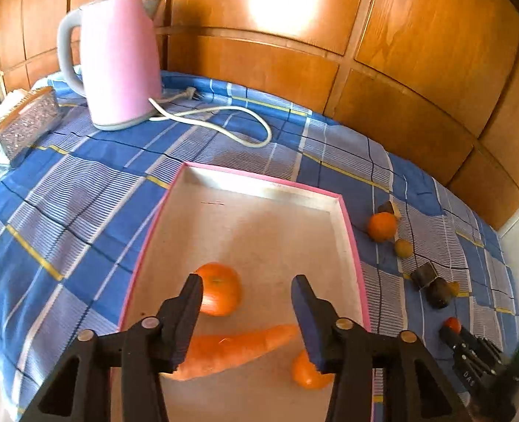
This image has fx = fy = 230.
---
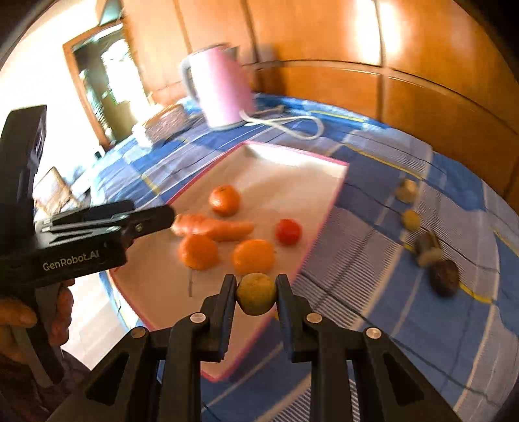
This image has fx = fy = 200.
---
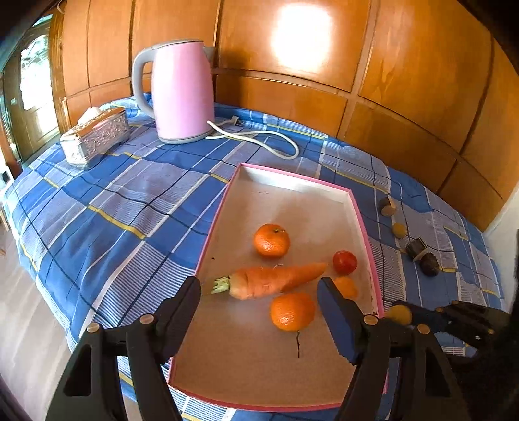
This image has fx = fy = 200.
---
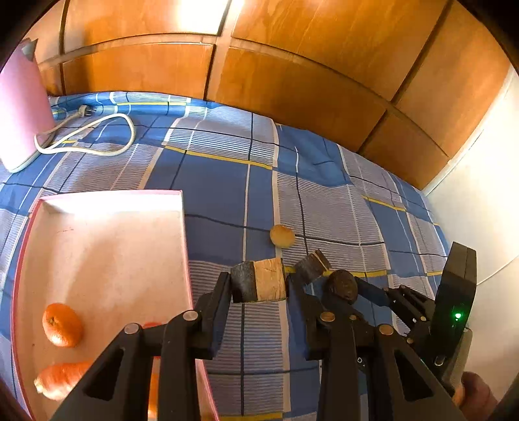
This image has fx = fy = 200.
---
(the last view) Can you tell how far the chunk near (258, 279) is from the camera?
approximately 10.9 centimetres

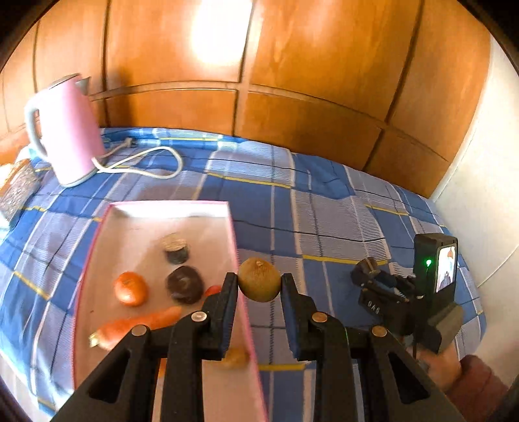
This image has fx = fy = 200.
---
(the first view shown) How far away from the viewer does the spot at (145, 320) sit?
approximately 7.0 centimetres

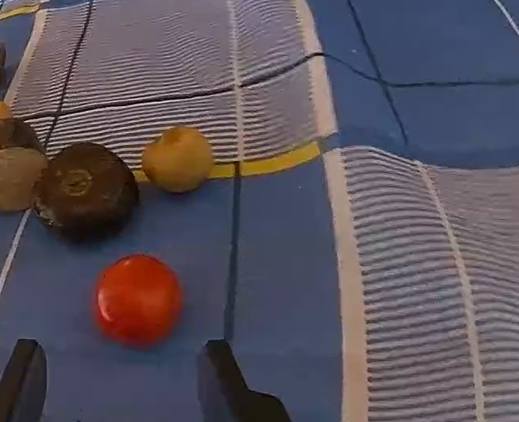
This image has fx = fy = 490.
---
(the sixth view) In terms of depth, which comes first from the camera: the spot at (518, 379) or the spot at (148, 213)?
the spot at (518, 379)

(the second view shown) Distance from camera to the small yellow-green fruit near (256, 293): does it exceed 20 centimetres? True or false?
false

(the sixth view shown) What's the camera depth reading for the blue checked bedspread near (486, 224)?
approximately 17.1 centimetres

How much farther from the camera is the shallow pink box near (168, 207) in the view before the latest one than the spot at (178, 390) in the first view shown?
15.1 centimetres

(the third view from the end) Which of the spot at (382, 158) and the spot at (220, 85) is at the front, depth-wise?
the spot at (220, 85)

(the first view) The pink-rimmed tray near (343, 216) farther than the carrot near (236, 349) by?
approximately 10.9 centimetres

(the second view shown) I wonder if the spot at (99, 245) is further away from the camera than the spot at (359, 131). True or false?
false

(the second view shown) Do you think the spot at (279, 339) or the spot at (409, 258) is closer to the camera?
the spot at (279, 339)

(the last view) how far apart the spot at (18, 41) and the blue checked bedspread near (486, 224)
approximately 28.6 centimetres

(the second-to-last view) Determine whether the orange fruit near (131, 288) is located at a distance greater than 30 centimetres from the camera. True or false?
false

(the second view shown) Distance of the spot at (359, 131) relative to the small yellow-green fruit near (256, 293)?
approximately 41.8 centimetres

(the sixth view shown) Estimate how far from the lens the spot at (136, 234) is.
approximately 18.3 centimetres

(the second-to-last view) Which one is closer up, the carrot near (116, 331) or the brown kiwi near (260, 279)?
the brown kiwi

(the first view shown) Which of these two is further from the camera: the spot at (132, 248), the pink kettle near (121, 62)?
the pink kettle near (121, 62)

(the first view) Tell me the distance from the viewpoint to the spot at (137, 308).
approximately 14.4 centimetres

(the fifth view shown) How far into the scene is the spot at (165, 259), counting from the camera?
approximately 23.3 centimetres

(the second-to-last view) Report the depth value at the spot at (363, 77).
approximately 32.3 centimetres

